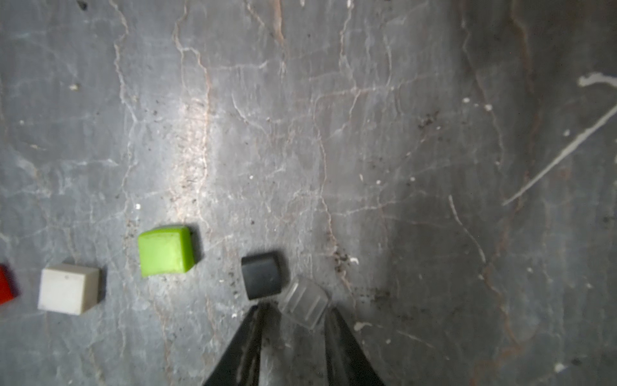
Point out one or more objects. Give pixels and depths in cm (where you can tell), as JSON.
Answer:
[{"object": "black cap", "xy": [262, 275], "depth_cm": 9.0}, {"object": "clear cap", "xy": [303, 302]}]

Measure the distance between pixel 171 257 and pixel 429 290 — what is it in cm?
11.2

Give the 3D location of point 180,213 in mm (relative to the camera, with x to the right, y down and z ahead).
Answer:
(-51, 8, 94)

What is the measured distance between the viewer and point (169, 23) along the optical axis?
88mm

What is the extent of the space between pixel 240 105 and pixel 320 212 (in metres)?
0.054

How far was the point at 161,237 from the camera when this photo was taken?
0.285 ft

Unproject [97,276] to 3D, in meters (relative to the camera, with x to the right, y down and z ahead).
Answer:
(-0.089, 0.034, 0.096)

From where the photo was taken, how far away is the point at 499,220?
94 mm

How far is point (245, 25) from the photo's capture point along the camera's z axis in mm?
88

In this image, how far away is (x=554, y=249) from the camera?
0.312 feet

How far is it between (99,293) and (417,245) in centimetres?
14.3

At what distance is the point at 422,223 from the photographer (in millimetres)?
94

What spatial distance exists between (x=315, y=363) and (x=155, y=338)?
0.242 feet

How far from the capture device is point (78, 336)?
99 mm

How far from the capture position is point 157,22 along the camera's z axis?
88 mm
